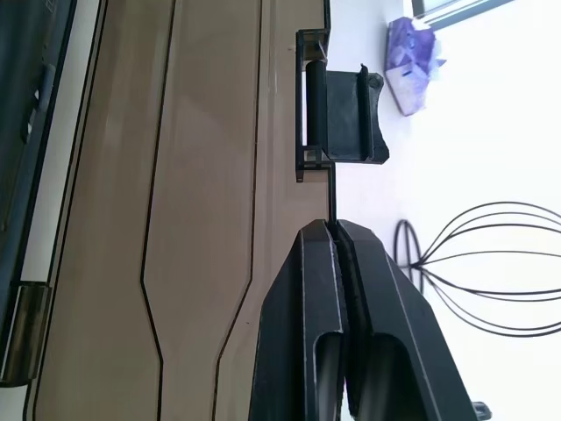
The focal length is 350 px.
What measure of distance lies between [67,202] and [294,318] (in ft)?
0.381

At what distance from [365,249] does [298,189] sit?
5.2cm

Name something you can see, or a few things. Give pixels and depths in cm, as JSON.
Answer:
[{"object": "latch", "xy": [341, 118], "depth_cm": 11.3}]

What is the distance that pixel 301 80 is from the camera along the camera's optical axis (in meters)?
0.121

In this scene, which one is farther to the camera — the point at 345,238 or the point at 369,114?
the point at 369,114

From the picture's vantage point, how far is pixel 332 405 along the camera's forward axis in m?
0.062

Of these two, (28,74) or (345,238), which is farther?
(28,74)

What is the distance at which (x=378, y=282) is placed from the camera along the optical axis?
2.59 inches

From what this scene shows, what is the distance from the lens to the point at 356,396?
0.065 m

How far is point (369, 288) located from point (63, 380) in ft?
0.395

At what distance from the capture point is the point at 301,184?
11.7 centimetres

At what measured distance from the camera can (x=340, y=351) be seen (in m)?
0.060

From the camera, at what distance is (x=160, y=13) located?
166 mm

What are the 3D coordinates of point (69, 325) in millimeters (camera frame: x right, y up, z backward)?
(-76, -43, -127)

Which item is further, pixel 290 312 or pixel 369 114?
pixel 369 114

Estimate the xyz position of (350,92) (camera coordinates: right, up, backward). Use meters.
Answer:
(0.025, 0.039, -0.116)

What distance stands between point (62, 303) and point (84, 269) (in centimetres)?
1.4

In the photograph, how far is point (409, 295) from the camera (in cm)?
6.5
